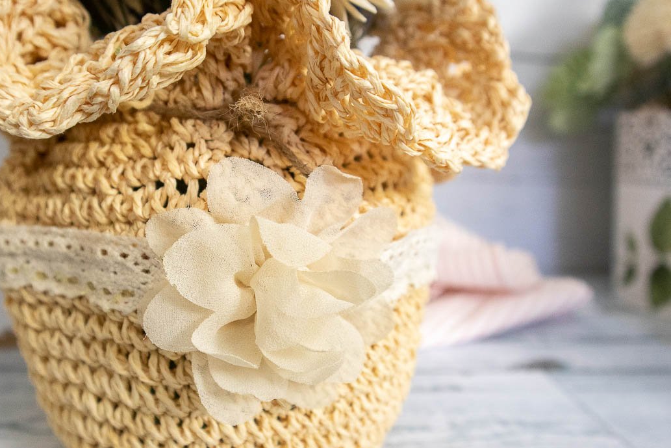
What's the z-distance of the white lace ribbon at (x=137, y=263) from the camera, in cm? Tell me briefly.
In camera coordinates, the white lace ribbon at (x=137, y=263) has a depth of 22.5cm.
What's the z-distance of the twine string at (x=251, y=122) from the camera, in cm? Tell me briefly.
In camera coordinates, the twine string at (x=251, y=122) has a depth of 22.1cm.
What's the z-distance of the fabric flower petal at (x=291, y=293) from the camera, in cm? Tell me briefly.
In camera coordinates, the fabric flower petal at (x=291, y=293) has a depth of 21.0cm.
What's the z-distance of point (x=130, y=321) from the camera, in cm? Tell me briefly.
In camera coordinates, point (x=130, y=321) has a depth of 23.1cm.
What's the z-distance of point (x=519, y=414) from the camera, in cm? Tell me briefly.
In camera coordinates, point (x=519, y=414) has a depth of 31.0cm.
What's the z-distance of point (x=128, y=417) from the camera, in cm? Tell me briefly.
In camera coordinates, point (x=128, y=417) has a depth of 23.9cm.
